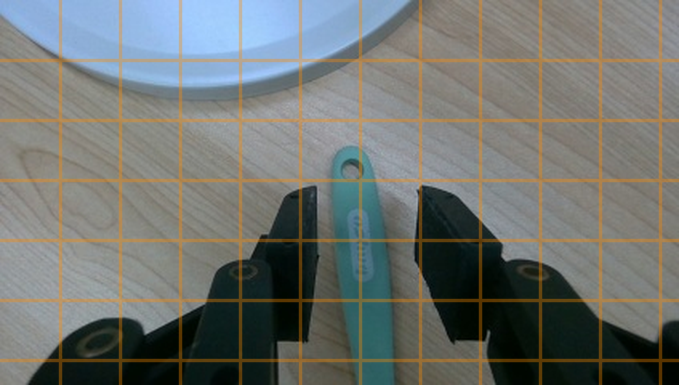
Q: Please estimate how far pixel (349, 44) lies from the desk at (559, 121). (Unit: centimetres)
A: 8.4
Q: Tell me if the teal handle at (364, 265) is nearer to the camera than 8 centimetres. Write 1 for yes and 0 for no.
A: 0
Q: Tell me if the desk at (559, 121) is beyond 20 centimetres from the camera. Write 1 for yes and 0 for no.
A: 0
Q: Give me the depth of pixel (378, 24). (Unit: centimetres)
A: 12.3
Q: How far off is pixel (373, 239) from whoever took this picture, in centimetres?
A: 12.3
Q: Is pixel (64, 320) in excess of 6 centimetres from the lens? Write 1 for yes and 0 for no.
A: 1
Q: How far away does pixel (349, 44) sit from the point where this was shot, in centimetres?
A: 12.3
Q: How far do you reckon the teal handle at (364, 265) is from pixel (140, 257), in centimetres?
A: 8.3
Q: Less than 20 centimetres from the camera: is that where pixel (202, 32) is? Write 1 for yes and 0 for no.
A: 1
